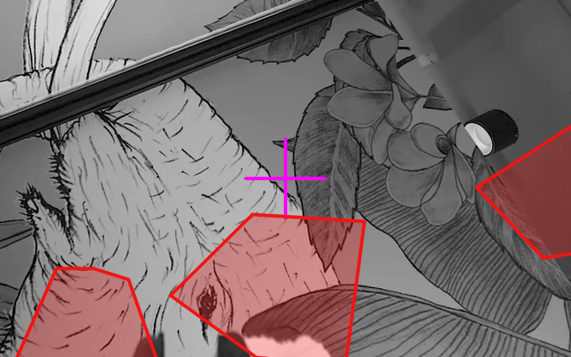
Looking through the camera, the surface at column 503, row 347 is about 708 millimeters away.
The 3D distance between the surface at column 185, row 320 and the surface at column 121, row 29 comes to 369 millimeters.
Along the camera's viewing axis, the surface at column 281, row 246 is 669 millimeters out.
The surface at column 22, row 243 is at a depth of 578 millimeters.
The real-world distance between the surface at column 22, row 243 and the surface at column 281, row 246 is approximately 356 millimeters.
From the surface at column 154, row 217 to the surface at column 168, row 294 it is 97 millimeters.
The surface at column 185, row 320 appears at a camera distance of 615 millimeters.
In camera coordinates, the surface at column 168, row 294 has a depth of 616 millimeters.
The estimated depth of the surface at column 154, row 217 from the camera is 634 millimeters.
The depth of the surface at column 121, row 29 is 552 millimeters.
